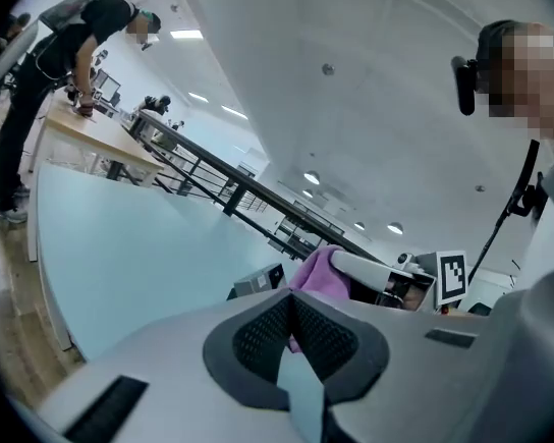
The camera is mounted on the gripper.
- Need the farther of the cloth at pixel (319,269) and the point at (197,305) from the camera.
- The point at (197,305) is the farther one.
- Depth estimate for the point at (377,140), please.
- Roughly 2571 mm.
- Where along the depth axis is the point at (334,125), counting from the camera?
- Maybe 2927 mm.
